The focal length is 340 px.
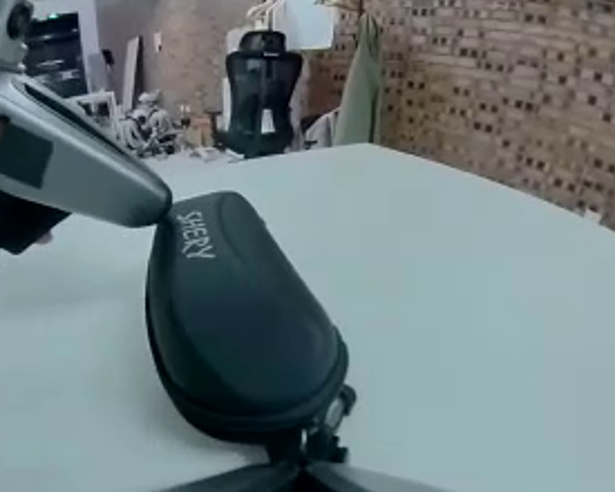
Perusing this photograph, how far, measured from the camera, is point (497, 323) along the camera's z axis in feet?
0.68

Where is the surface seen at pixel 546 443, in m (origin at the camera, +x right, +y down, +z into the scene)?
(0.117, 0.091, 0.126)

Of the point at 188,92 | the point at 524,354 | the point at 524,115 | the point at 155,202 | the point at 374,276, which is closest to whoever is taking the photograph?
the point at 155,202

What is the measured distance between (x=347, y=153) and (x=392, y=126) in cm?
198.3

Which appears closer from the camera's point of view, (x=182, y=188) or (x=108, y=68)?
(x=182, y=188)

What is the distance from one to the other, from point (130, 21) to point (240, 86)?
5856 millimetres

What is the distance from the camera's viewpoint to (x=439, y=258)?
28.2 centimetres

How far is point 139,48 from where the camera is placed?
5600 millimetres

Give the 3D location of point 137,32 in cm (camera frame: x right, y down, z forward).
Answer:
(-310.0, -408.9, 556.4)

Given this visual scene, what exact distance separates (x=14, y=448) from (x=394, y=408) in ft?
0.62

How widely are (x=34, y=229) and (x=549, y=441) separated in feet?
0.89

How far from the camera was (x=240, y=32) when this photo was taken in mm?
2942

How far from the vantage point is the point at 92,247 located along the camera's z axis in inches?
11.62

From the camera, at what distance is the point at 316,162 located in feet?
1.74

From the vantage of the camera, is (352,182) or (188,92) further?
(188,92)

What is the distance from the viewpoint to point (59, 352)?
0.17 meters

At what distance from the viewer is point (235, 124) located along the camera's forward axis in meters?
2.18

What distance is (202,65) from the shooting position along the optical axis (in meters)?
4.12

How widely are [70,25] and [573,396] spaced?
388.47 inches

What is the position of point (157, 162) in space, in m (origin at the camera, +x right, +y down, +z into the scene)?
(-1.635, -0.957, 3.562)

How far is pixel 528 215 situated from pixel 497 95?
5.912 ft

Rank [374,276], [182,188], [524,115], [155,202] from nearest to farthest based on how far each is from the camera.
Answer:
[155,202] < [374,276] < [182,188] < [524,115]

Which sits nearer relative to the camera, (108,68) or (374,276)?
(374,276)
